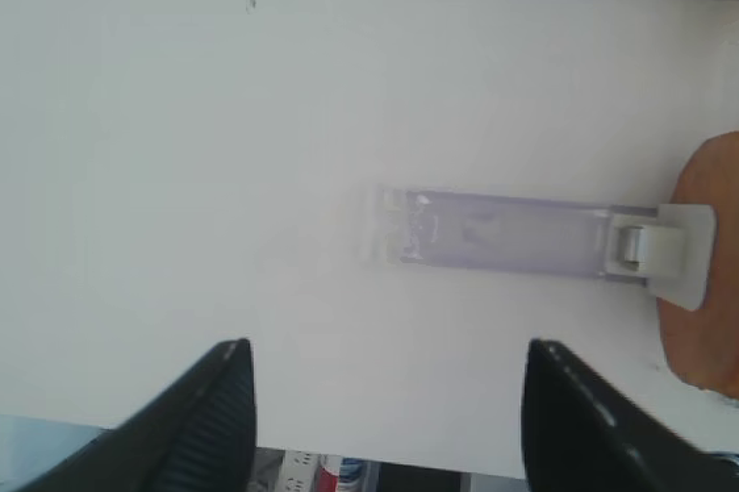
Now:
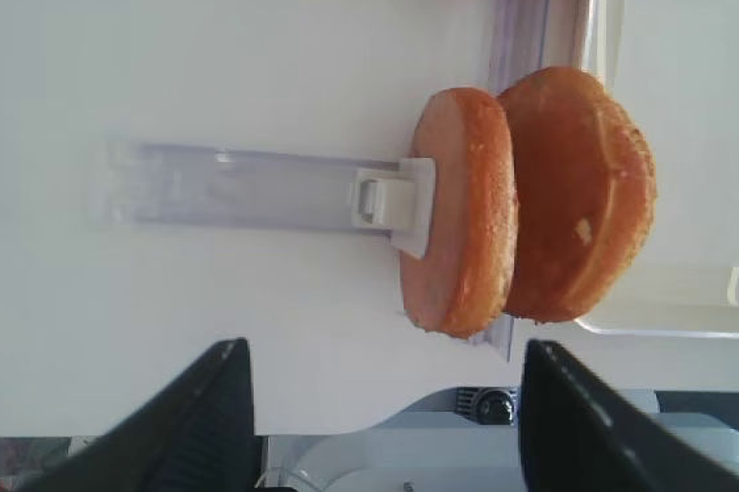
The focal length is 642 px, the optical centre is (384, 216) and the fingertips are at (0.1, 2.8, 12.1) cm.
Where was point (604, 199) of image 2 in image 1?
out of view
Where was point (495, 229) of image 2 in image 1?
out of view
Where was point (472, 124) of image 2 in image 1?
out of view
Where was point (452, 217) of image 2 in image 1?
out of view
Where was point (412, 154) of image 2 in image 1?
[677, 200]
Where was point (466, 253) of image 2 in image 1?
out of view
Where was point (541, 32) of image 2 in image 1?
out of view
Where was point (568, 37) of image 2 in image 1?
out of view
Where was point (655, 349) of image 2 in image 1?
out of view
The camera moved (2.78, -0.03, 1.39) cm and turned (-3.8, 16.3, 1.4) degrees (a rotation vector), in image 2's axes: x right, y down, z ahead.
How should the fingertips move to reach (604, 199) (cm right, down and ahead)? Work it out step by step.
Same point in image 1: out of view, so can't triangulate
Depth by eye ≈ 20.9 cm
Right of the camera = (x - centre x) · depth / focal length = (604 - 384) · 20.9 / 642 = 7.2 cm
Down from the camera = (y - centre y) · depth / focal length = (199 - 216) · 20.9 / 642 = -0.6 cm
Offset = (right, down, depth) - fingertips = (7.2, -0.6, 20.9) - (0.1, 2.8, 12.1) = (7.1, -3.4, 8.8) cm
Would closing now pinch that exact spot? no
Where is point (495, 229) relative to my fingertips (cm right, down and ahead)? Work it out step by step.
Same point in image 1: out of view, so can't triangulate
Depth by eye ≈ 19.9 cm
Right of the camera = (x - centre x) · depth / focal length = (495 - 384) · 19.9 / 642 = 3.4 cm
Down from the camera = (y - centre y) · depth / focal length = (229 - 216) · 19.9 / 642 = 0.4 cm
Offset = (right, down, depth) - fingertips = (3.4, 0.4, 19.9) - (0.1, 2.8, 12.1) = (3.3, -2.4, 7.8) cm
Would closing now pinch that exact spot? no
